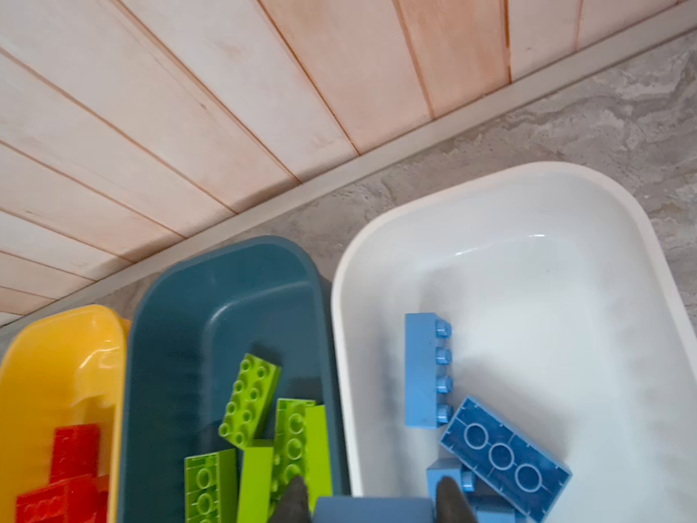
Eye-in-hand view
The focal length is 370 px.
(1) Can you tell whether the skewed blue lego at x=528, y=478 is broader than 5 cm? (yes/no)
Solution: No
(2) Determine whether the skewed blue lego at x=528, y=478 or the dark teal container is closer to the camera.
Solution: skewed blue lego
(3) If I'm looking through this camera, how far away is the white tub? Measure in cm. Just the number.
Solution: 24.7
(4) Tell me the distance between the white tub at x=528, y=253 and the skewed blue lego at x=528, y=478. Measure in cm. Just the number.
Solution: 12.7
